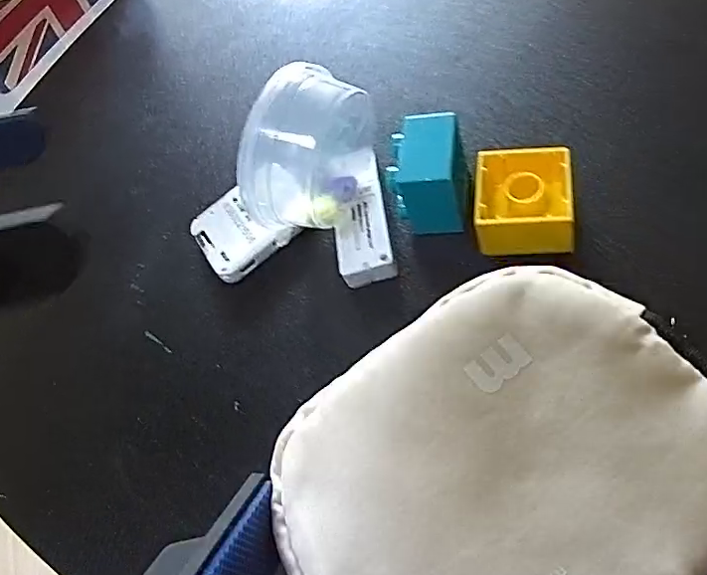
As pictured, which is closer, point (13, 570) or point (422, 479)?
point (422, 479)

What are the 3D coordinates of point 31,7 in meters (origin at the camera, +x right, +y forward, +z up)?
(-0.279, 0.416, 0.224)

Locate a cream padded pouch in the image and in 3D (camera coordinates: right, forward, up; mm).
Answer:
[518, 519], at (26, 92, -38)

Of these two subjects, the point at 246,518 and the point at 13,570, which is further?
the point at 13,570

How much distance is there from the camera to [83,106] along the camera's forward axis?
367 mm

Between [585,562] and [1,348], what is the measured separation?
0.959ft

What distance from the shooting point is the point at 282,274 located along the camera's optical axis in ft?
0.779

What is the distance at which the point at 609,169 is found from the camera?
0.215 meters

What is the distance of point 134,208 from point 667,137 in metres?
0.245

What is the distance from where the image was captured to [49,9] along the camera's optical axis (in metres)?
0.431

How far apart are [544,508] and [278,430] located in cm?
12.7

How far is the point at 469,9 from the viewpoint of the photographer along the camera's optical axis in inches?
11.48

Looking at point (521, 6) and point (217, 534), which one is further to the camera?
point (521, 6)

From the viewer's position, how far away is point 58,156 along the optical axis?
0.346 meters

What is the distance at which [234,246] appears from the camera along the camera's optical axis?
0.790 ft

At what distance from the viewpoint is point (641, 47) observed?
0.244 m

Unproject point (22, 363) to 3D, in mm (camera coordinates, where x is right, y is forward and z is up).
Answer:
(-164, 266, -33)

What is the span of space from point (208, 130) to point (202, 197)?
4.5 cm
